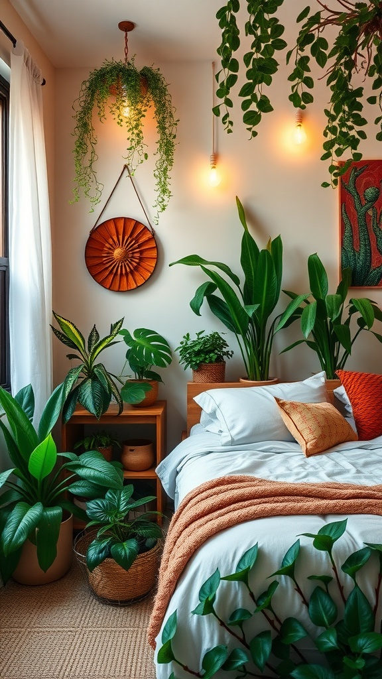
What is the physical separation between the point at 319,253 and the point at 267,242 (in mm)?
347

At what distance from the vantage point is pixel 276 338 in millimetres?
3447

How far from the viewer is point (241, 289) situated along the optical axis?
3494mm

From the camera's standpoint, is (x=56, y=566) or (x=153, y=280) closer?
(x=56, y=566)

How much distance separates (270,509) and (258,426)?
958 millimetres

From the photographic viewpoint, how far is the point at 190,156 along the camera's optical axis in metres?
3.42

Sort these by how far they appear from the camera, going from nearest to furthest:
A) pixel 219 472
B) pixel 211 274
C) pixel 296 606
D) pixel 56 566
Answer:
pixel 296 606, pixel 219 472, pixel 56 566, pixel 211 274

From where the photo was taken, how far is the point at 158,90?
326 centimetres

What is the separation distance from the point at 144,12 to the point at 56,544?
2684mm

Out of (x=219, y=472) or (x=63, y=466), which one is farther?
(x=63, y=466)

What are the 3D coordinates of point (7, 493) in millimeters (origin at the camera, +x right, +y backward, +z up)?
(-831, -2434, -695)

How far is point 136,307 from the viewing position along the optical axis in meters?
3.45

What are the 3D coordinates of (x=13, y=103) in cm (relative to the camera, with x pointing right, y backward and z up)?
(-86, -262, 115)

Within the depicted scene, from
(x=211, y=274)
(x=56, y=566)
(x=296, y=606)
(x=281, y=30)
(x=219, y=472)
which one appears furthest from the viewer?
(x=211, y=274)

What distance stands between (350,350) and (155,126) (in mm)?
1845

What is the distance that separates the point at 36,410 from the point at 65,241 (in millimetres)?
1219

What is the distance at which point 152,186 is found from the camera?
11.2 ft

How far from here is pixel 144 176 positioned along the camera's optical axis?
3426 mm

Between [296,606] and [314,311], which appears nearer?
[296,606]

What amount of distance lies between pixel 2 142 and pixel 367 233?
222cm

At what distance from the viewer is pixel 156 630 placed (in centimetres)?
161

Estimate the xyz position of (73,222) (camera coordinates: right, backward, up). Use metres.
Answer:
(-0.75, -3.45, 0.75)

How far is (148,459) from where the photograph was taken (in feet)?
10.1
